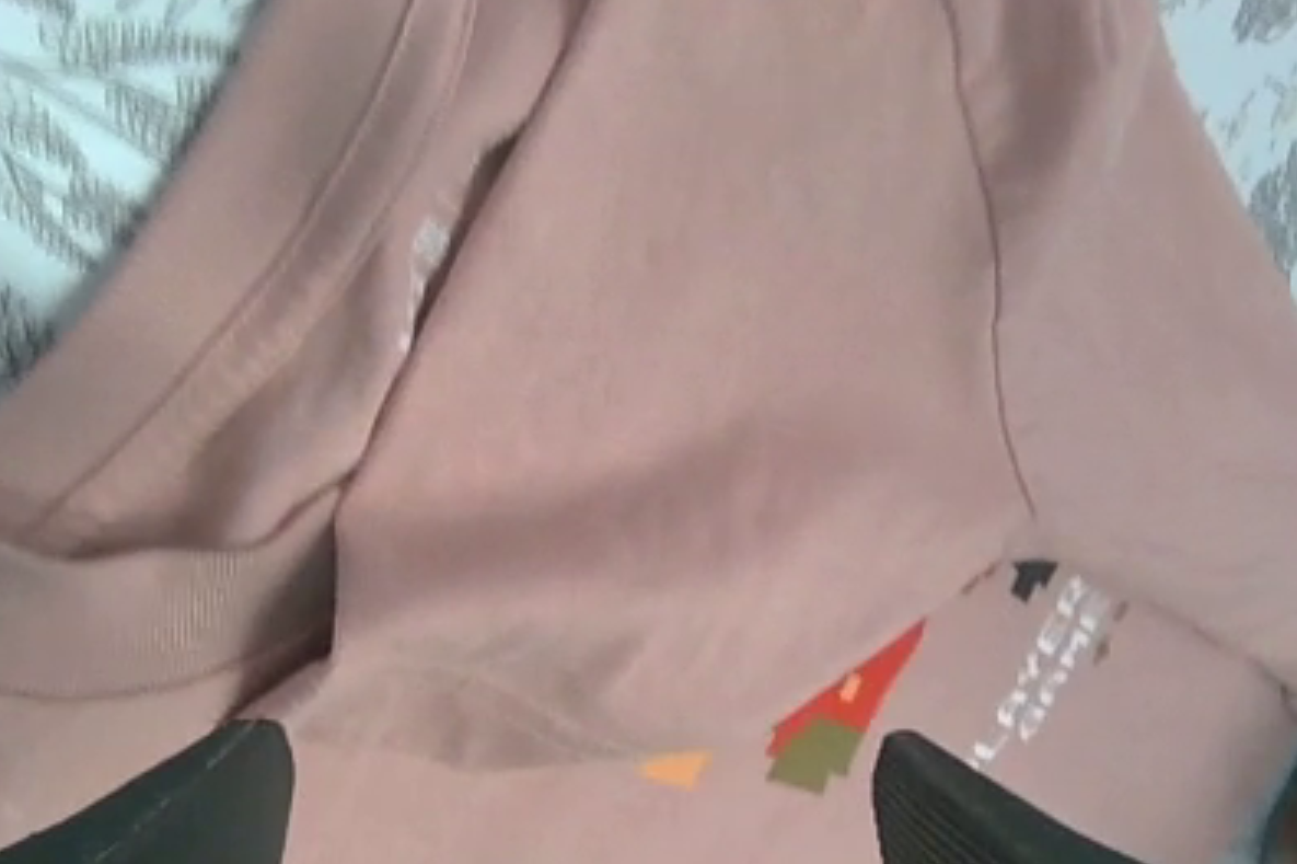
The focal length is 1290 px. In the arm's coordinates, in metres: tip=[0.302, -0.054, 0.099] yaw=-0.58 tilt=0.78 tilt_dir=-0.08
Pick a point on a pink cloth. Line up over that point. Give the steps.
Pink cloth: pixel (829, 307)
Where the gripper would land: (238, 513)
Offset right in the image: about 0.135 m
Offset up in the image: about 0.007 m
Image right, in the arm's axes = (cos(yaw), sin(yaw)) = (cos(-0.58), sin(-0.58)) = (0.836, -0.548)
Image up, in the arm's axes = (-sin(yaw), cos(yaw)) = (0.548, 0.836)
Move = offset right * image right + offset up * image up = 0.135 * (0.836, -0.548) + 0.007 * (0.548, 0.836) = (0.117, -0.068) m
Target = tip + move = (0.302, -0.054) + (0.117, -0.068) = (0.419, -0.122) m
Length of the move = sqrt(0.117^2 + (-0.068)^2) = 0.135 m
Already lined up (within 0.02 m)? 0.135 >= 0.02, so no
